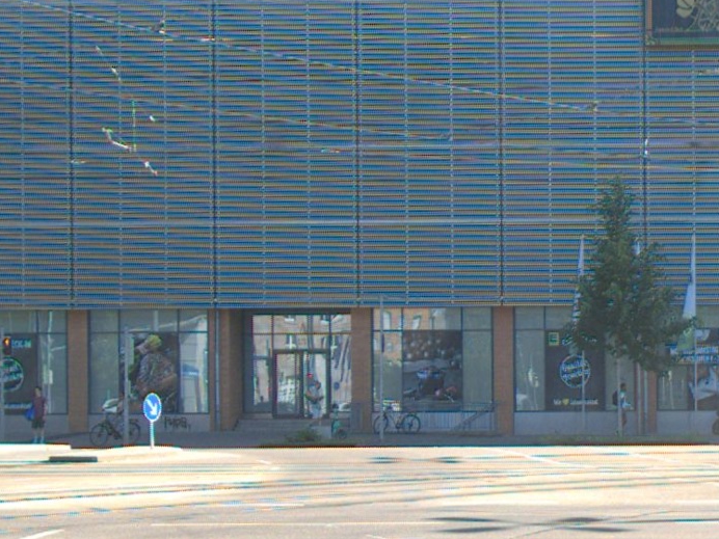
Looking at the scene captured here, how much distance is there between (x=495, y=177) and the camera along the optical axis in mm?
62918

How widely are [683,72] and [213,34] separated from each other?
20011 millimetres

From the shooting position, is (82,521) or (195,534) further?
(82,521)

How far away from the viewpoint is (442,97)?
63506 mm

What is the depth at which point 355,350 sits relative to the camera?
63.8 meters

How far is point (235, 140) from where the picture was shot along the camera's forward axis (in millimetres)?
64391

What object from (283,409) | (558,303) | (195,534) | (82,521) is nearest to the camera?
(195,534)

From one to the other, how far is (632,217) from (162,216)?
17.6 meters

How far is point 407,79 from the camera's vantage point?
6365 cm

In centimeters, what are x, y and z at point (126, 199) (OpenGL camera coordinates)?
(-864, 245, -6510)

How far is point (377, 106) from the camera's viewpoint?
6391 centimetres

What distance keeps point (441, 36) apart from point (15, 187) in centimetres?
1694

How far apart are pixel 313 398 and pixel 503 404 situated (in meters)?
7.48

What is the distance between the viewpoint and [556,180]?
62636 mm

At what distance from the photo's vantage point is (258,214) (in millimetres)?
64251

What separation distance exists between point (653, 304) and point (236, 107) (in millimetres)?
19395

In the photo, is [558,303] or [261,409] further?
[261,409]

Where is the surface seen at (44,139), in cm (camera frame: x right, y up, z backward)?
(-1167, 457, -6563)

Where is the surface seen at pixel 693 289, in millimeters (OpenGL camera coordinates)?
(11956, -624, -59595)

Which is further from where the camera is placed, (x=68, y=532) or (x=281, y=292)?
(x=281, y=292)

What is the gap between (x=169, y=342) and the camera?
6512 centimetres

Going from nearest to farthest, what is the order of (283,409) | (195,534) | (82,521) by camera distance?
(195,534) → (82,521) → (283,409)

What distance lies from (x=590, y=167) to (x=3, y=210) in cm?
2204
